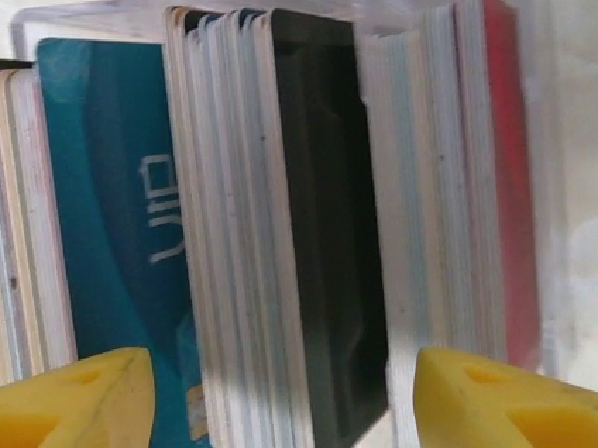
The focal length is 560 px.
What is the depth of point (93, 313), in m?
0.094
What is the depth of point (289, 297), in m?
0.095
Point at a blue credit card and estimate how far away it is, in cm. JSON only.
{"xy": [103, 88], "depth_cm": 9.3}
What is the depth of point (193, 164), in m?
0.097
